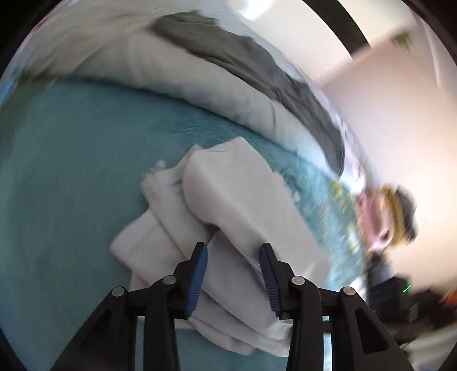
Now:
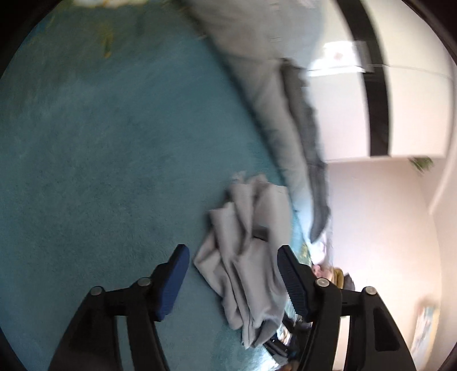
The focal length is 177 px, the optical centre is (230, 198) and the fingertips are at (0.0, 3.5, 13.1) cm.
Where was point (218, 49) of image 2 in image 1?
[70, 75]
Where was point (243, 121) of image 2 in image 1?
[136, 107]
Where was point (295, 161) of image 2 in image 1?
[241, 99]
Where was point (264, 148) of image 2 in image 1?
[189, 112]
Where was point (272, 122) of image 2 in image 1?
[168, 80]
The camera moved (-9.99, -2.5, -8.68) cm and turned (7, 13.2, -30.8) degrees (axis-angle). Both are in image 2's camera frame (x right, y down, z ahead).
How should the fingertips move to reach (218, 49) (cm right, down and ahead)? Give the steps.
Same point in image 1: (70, 75)
Lens distortion: too large to triangulate
Estimated depth ≈ 17.6 cm
Right of the camera ≈ -1.6 cm
Down from the camera ≈ -20.4 cm
Offset = (right, down, depth) − fingertips = (-1.6, -20.4, 17.6) − (0.0, 3.5, 13.1) = (-1.6, -23.9, 4.5) cm
If I closed now, would that point be between the fingertips? no
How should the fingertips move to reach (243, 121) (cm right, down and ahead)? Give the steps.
Same point in image 1: (136, 107)
Lens distortion: too large to triangulate
Estimated depth ≈ 23.3 cm
Right of the camera ≈ 1.9 cm
Down from the camera ≈ -11.1 cm
Offset = (right, down, depth) − fingertips = (1.9, -11.1, 23.3) − (0.0, 3.5, 13.1) = (1.9, -14.6, 10.2) cm
If I closed now, would that point be between the fingertips? no
